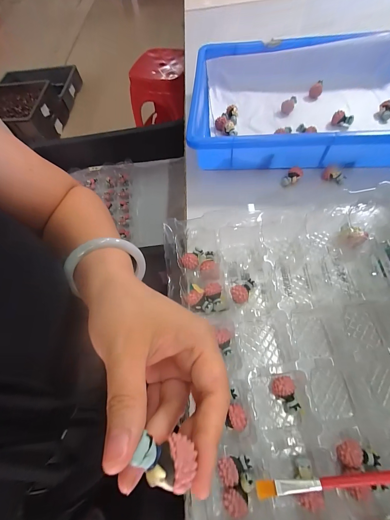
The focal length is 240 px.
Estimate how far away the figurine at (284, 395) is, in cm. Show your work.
Endpoints: (279, 375), (289, 413)
Real size ≈ 3.6 cm
Size in pixels = √((289 - 279)² + (413 - 375)²) = 39 px
Distance = focal length × real size / size in pixels = 240 × 3.6 / 39 = 22.2 cm
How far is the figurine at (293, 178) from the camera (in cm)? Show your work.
Endpoints: (298, 167), (284, 187)
Real size ≈ 3.4 cm
Size in pixels = √((298 - 284)² + (187 - 167)²) = 24 px
Distance = focal length × real size / size in pixels = 240 × 3.4 / 24 = 34.0 cm
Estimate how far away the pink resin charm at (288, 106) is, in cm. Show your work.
Endpoints: (293, 96), (284, 116)
Real size ≈ 3.7 cm
Size in pixels = √((293 - 284)² + (116 - 96)²) = 22 px
Distance = focal length × real size / size in pixels = 240 × 3.7 / 22 = 40.4 cm
